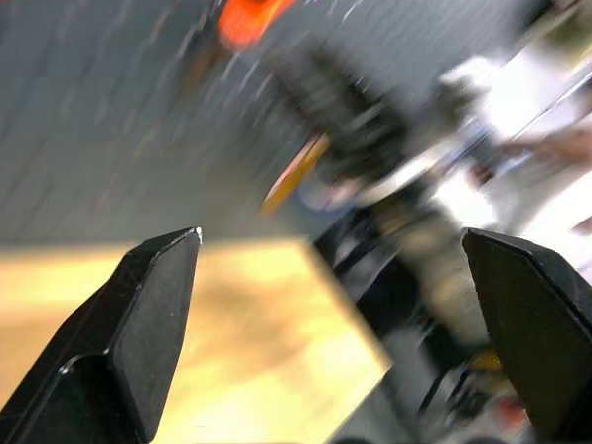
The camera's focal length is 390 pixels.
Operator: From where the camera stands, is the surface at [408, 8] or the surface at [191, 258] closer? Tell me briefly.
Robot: Pretty sure it's the surface at [191, 258].
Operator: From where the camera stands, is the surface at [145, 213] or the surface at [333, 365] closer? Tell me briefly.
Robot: Pretty sure it's the surface at [145, 213].
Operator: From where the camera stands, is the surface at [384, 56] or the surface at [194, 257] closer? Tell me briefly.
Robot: Pretty sure it's the surface at [194, 257].
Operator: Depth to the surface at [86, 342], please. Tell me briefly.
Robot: It's about 6.1 cm away.
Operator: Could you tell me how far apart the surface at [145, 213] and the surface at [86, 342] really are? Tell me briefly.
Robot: Looks like 34.7 cm.
